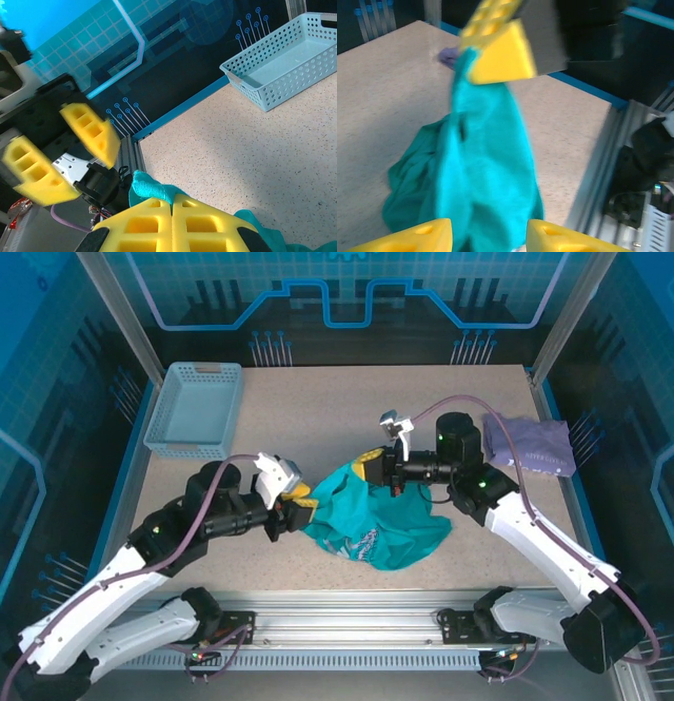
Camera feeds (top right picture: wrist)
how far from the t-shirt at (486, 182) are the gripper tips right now About 0.062 meters.
